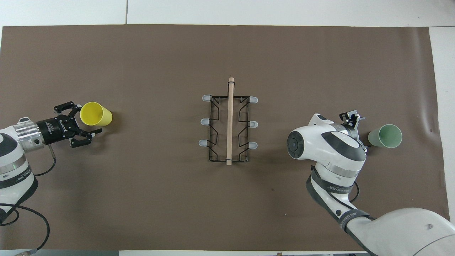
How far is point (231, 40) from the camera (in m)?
0.895
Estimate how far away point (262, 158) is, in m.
0.845
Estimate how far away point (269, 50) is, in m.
0.888
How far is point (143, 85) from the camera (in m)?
0.878
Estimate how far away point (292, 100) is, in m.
0.872
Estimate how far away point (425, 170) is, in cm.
84.2
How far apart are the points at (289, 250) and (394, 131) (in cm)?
52.4
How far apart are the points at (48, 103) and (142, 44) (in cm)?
39.8
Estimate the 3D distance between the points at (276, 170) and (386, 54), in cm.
58.3
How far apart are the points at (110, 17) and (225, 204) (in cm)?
80.3
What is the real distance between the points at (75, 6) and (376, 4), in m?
1.132
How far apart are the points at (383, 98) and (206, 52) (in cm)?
66.1
